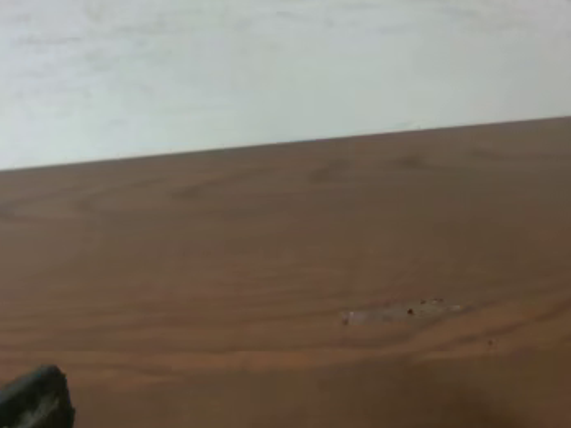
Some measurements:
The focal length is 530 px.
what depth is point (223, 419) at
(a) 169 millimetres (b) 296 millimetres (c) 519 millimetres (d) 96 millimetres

b

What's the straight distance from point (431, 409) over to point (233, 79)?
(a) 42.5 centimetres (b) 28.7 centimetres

a

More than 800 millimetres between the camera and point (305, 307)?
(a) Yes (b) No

b

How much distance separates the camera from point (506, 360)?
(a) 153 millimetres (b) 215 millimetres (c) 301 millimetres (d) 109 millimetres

c

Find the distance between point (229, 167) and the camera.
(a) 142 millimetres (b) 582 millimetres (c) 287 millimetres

b

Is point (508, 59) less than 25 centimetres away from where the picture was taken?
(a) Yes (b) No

b

